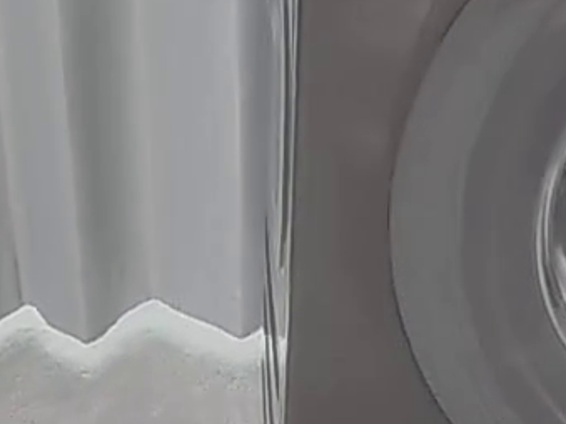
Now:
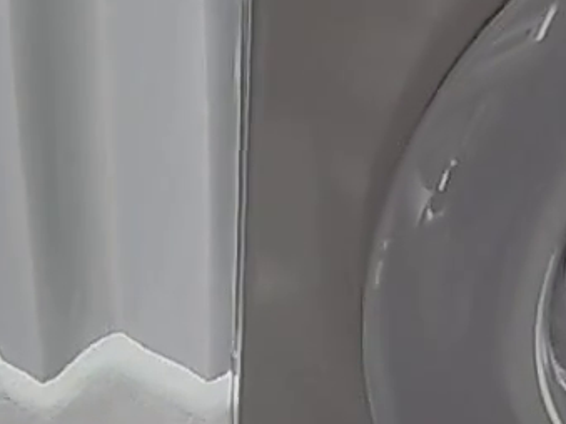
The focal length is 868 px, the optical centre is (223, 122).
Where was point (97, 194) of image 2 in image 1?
[137, 166]
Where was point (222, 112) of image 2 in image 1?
[251, 87]
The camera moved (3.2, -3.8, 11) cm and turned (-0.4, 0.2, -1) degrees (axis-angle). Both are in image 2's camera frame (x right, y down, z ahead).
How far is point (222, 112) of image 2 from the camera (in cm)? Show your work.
In image 1: (251, 87)
Lens distortion: small
With the camera's turn undone = (251, 87) rotated by (0.4, -0.2, 1) degrees = (249, 81)
Shift in y = 81 - 112 = -31 px
Pixels from centre = 81 - 122 = -41 px
Depth = (focal length × move down - pixels from centre × move ahead) / shift = (868 × (-3.8) - (-41) × 11) / (-31) = (-3298.4 - (-451)) / (-31) = -2847.4 / (-31) = 91.9 cm
